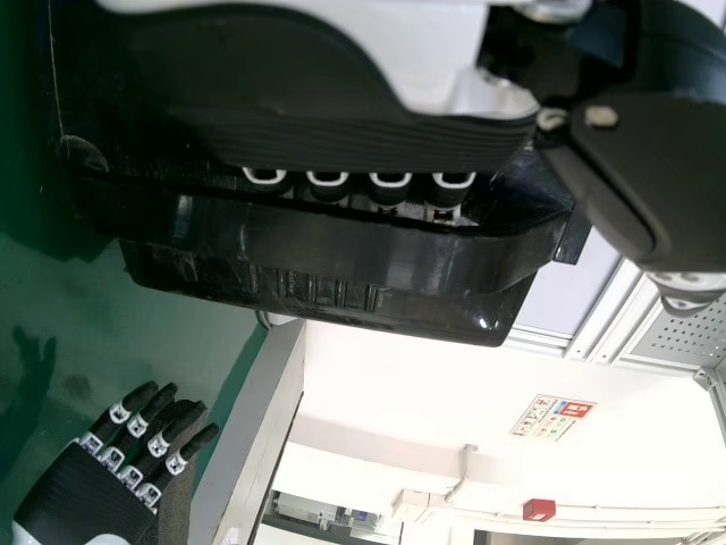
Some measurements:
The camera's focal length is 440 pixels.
- Which of pixel 84,375 and pixel 597,320 is at the front, depth-wise? Tell me briefly.
- Looking at pixel 84,375 and pixel 597,320, the camera sits closer to pixel 84,375.
- How should the black bin be handled?
- Grip it firmly by its rim and keep it level so nothing inside spills.
- What does the black bin seem to be made of?
- It seems to be made of hard, shiny plastic.
- Storage label for the black bin: shelf location CA512, batch number 7843. Which shelf location should the bin go to?
- CA512
- What colour is the floor?
- Green.
